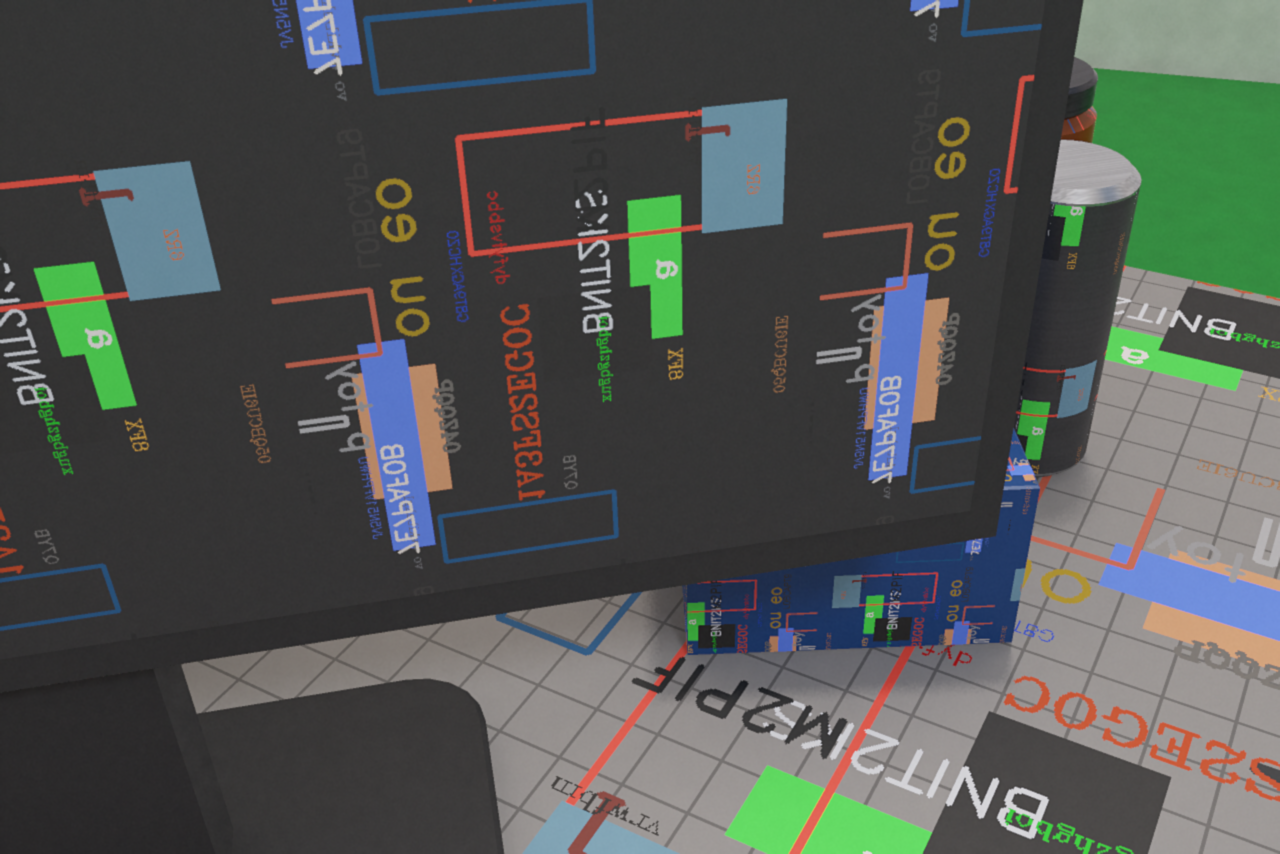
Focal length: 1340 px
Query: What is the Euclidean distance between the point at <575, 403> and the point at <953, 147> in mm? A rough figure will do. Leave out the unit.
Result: 102
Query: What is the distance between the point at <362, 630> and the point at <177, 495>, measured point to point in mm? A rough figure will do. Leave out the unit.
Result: 61
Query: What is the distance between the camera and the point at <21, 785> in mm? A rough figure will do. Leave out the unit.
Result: 360
